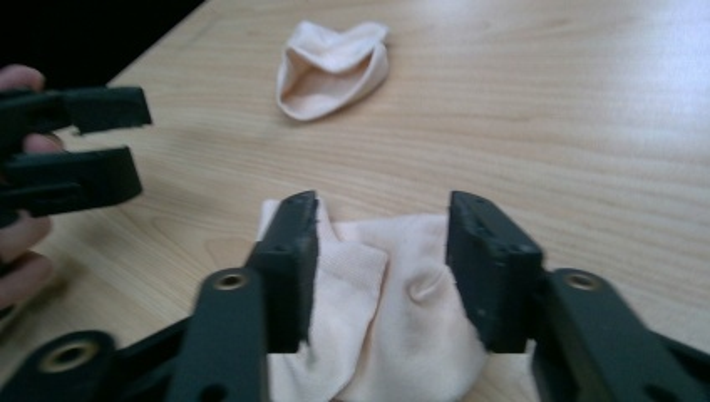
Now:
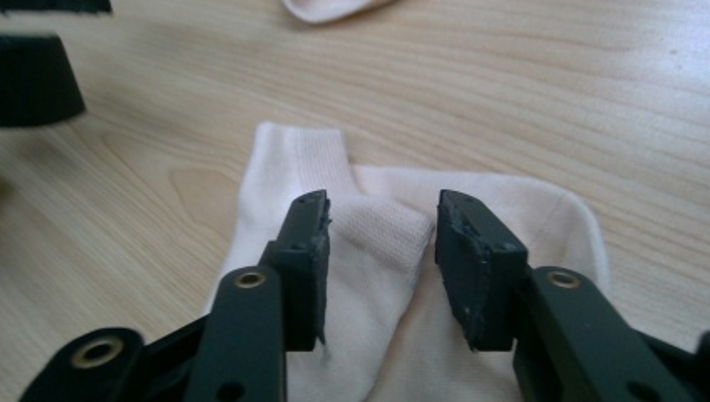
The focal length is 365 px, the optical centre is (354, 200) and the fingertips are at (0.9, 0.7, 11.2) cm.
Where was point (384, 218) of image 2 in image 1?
[354, 256]
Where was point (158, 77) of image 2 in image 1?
[191, 172]
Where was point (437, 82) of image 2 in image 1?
[397, 156]
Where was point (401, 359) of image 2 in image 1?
[374, 361]
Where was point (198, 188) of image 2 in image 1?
[227, 252]
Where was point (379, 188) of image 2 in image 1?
[351, 236]
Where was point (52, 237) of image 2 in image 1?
[119, 300]
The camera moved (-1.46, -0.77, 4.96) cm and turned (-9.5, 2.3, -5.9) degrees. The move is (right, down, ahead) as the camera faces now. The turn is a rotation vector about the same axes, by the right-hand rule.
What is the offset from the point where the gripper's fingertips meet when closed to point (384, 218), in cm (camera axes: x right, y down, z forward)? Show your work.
Same point in image 1: (354, 256)
Lens distortion: small
With the camera's turn undone = (354, 256) rotated by (9.5, -2.3, 5.9) degrees = (337, 194)
Disparity in x = 337 − 384 = -47 px
Pixels from centre = 337 − 354 = -17 px
Depth = (focal length × move right − pixels from centre × move ahead) ÷ disparity = (365 × (-1.46) − (-17) × 4.96) ÷ (-47) = (-532.9 − (-84.32)) ÷ (-47) = -448.58 ÷ (-47) = 9.5 cm
Right of the camera = (x − centre x) × depth ÷ focal length = (384 − 354) × 9.5 ÷ 365 = 0.8 cm
Down from the camera = (y − centre y) × depth ÷ focal length = (218 − 200) × 9.5 ÷ 365 = 0.5 cm
Offset = (right, down, depth) − fingertips = (0.8, 0.5, 9.5) − (0.9, 0.7, 11.2) = (-0.1, -0.2, -1.7) cm
Between the fingers? yes
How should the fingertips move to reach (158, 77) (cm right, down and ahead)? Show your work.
Same point in image 1: (191, 172)
Lens distortion: small
With the camera's turn undone = (191, 172) rotated by (9.5, -2.3, 5.9) degrees = (175, 90)
Disparity in x = 175 − 158 = 17 px
Pixels from centre = 175 − 354 = -179 px
Depth = (focal length × move right − pixels from centre × move ahead) ÷ disparity = (365 × (-1.46) − (-179) × 4.96) ÷ 17 = (-532.9 − (-887.84)) ÷ 17 = 354.94 ÷ 17 = 20.9 cm
Right of the camera = (x − centre x) × depth ÷ focal length = (158 − 354) × 20.9 ÷ 365 = -11.2 cm
Down from the camera = (y − centre y) × depth ÷ focal length = (77 − 200) × 20.9 ÷ 365 = -7.0 cm
Offset = (right, down, depth) − fingertips = (-11.2, -7.0, 20.9) − (0.9, 0.7, 11.2) = (-12.1, -7.7, 9.7) cm
Between the fingers? no
